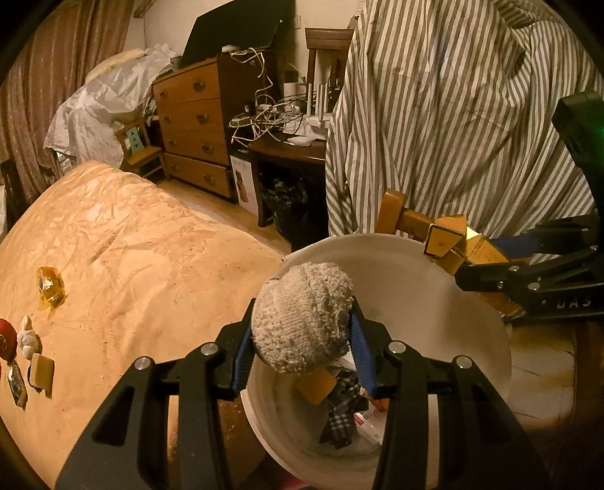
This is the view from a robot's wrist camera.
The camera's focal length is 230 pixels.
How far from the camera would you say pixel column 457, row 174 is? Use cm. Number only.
49
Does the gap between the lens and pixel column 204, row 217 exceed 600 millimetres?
No.
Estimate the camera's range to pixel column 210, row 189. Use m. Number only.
1.29
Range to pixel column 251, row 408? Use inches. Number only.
5
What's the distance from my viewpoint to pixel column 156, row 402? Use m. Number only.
0.05
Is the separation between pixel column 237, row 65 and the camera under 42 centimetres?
No.
